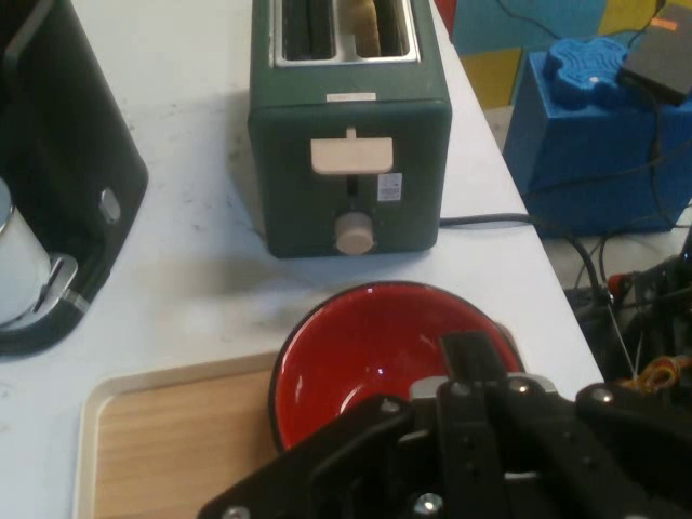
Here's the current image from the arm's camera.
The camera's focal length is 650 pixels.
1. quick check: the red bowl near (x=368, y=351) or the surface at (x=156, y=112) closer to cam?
The red bowl near (x=368, y=351).
